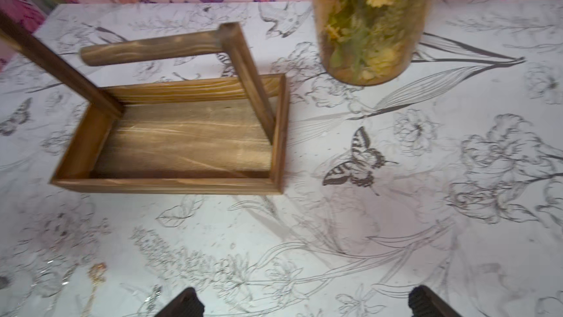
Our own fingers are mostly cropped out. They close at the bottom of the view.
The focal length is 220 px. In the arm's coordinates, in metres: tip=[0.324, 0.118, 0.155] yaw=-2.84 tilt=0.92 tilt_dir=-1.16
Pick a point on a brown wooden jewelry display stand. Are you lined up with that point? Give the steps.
Brown wooden jewelry display stand: at (187, 136)
Spot straight below the gripper: (326, 294)
Offset right in the picture ≈ -0.195 m
Offset up in the picture ≈ 0.191 m
Picture right, in the arm's axes = (cos(yaw), sin(yaw)) = (cos(-2.84), sin(-2.84)) = (-0.955, -0.297)
Picture up, in the arm's axes = (-sin(yaw), cos(yaw)) = (0.297, -0.955)
Move = offset right * picture right + offset up * picture up = -0.195 * (-0.955, -0.297) + 0.191 * (0.297, -0.955) = (0.243, -0.124) m
New position = tip + move = (0.324, 0.118) + (0.243, -0.124) = (0.567, -0.006) m
Length of the move = sqrt(0.243^2 + (-0.124)^2) = 0.273 m
Lined up (within 0.02 m)? 0.273 >= 0.02, so no
